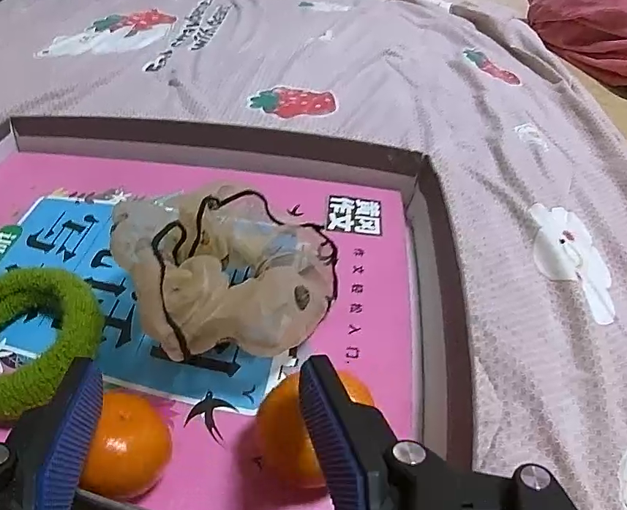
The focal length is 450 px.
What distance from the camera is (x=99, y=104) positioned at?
33.9cm

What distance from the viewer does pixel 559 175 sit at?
32.8 centimetres

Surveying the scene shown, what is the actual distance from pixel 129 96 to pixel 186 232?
256 mm

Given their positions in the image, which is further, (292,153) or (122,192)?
(292,153)

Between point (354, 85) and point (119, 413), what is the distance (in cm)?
35.9

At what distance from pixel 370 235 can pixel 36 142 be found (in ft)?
0.814

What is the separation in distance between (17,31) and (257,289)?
1.991 feet

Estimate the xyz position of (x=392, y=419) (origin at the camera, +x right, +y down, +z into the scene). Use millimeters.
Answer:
(34, 64, 169)

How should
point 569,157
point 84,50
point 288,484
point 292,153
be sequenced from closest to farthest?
point 288,484
point 292,153
point 569,157
point 84,50

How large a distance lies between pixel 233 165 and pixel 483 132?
22.3 cm

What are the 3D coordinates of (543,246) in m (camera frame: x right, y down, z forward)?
(0.148, -0.005, 0.260)

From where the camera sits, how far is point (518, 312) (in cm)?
22.2

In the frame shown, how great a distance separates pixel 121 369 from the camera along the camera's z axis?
168 mm

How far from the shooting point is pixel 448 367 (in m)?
0.176

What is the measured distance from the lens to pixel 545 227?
0.275 m

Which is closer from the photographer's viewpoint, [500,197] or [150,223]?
[150,223]

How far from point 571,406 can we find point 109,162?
1.024ft

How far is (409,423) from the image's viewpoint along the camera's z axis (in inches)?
6.61

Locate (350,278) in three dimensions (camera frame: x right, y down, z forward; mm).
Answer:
(18, 12, 224)

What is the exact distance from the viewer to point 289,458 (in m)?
0.133

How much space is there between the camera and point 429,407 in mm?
171

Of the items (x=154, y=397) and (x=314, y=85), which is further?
(x=314, y=85)

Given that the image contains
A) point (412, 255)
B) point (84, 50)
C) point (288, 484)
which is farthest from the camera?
point (84, 50)
